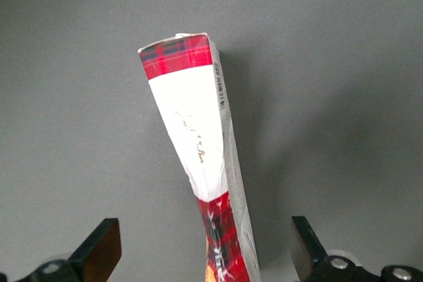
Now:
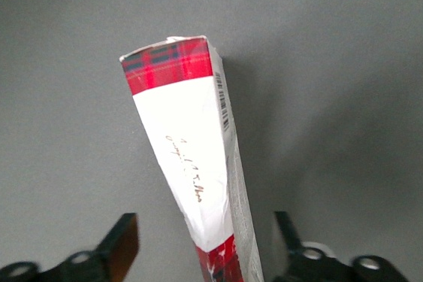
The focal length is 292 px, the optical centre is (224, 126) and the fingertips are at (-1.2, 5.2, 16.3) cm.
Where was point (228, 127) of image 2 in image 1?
[224, 107]
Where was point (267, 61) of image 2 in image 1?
[258, 54]
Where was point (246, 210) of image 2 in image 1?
[239, 183]
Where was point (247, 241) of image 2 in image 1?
[240, 208]
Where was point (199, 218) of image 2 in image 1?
[202, 176]
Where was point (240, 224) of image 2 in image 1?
[234, 192]
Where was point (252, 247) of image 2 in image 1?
[245, 214]
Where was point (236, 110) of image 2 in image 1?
[231, 96]
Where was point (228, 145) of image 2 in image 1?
[224, 122]
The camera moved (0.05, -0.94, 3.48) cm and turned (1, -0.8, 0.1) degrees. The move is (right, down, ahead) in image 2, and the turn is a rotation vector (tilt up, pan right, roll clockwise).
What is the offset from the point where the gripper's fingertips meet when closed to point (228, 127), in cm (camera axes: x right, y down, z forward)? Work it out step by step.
Match in image 1: (224, 107)
Lens distortion: small
Corrected for the turn = (224, 107) rotated by (-1, 0.8, -0.1) degrees = (228, 112)
Shift in y = 112 - 127 = -15 px
Pixels from centre = 112 - 126 = -14 px
Depth = (focal length · move down - pixels from centre · move ahead) / shift = (292 · (-0.94) - (-14) · 3.48) / (-15) = (-274.48 - (-48.72)) / (-15) = -225.76 / (-15) = 15.1 cm
Right of the camera = (x - centre x) · depth / focal length = (228 - 224) · 15.1 / 292 = 0.2 cm
Down from the camera = (y - centre y) · depth / focal length = (127 - 126) · 15.1 / 292 = 0.1 cm
From the fingertips = (right, down, depth) - fingertips = (0.2, 0.1, 15.1) - (-1.2, 5.2, 16.3) = (1.4, -5.1, -1.2) cm
Between the fingers? no
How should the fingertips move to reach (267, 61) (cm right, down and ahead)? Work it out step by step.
Match in image 1: (258, 54)
Lens distortion: small
Corrected for the turn = (258, 54) rotated by (-1, 0.8, -0.1) degrees = (262, 59)
Shift in x = 262 - 267 = -5 px, too small to triangulate
Estimated depth ≈ 22.1 cm
Right of the camera = (x - centre x) · depth / focal length = (267 - 224) · 22.1 / 292 = 3.3 cm
Down from the camera = (y - centre y) · depth / focal length = (61 - 126) · 22.1 / 292 = -4.9 cm
From the fingertips = (right, down, depth) - fingertips = (3.3, -4.9, 22.1) - (-1.2, 5.2, 16.3) = (4.5, -10.1, 5.8) cm
Between the fingers? no
